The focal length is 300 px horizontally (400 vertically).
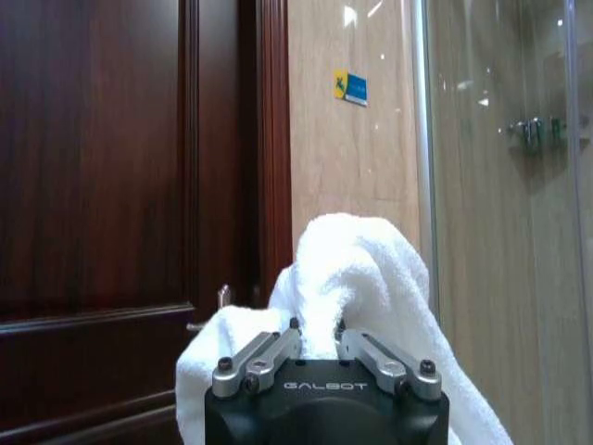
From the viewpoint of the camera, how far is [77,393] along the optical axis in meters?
0.606

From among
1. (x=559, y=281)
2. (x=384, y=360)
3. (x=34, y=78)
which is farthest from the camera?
(x=559, y=281)

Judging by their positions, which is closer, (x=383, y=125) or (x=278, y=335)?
(x=278, y=335)

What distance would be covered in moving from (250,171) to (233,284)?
0.223 meters

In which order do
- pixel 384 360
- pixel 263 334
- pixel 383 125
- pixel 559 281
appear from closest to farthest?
pixel 384 360 < pixel 263 334 < pixel 559 281 < pixel 383 125

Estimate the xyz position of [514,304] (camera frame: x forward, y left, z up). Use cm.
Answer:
(80.1, -57.1, -16.0)

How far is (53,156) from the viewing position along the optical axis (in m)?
0.605

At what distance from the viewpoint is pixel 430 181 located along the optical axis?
1004 mm

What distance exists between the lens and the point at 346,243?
203 millimetres

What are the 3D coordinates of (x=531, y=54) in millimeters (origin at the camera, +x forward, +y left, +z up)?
(779, -597, 330)

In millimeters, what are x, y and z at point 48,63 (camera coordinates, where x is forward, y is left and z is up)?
(608, 509, 244)

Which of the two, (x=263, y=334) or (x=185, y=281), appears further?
(x=185, y=281)

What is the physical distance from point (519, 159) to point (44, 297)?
3.692 feet

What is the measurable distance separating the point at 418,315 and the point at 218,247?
628mm

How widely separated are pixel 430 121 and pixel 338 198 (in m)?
0.429

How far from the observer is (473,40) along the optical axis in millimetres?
909

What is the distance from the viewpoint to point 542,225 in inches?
29.54

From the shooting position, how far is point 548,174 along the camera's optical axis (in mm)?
739

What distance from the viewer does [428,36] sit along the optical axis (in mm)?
1044

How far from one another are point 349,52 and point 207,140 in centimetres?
46.4

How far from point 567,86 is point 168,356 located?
105.0 cm

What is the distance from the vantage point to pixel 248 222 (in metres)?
0.787

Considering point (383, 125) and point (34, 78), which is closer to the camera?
point (34, 78)
